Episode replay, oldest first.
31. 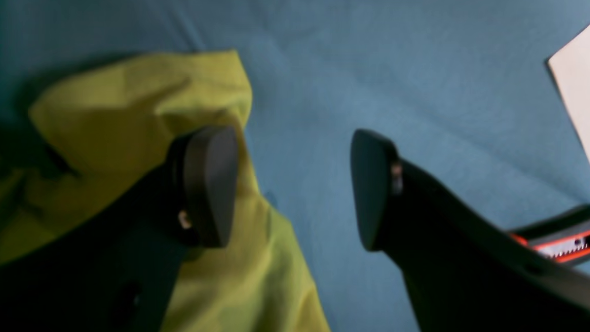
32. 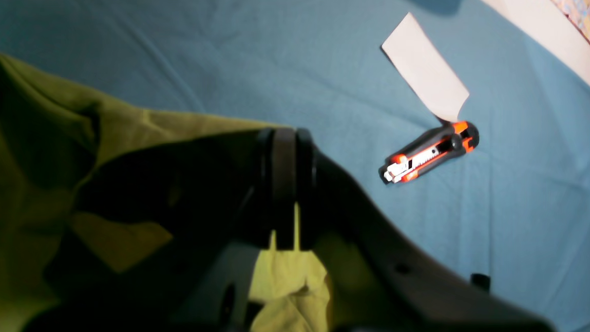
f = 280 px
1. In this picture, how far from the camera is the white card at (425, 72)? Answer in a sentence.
The camera is 34.9 cm from the white card at (425, 72).
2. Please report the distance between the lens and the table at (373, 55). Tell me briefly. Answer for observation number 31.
Maybe 18.2 cm.
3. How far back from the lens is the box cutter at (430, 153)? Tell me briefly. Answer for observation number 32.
Close to 31.5 cm.
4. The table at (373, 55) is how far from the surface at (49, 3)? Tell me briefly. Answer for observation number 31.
Roughly 18.9 cm.
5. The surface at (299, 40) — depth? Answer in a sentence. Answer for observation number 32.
The depth is 26.8 cm.
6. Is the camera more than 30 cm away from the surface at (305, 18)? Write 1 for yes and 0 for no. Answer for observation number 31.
0
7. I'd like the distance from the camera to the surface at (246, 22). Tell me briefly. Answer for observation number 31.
16.7 cm.
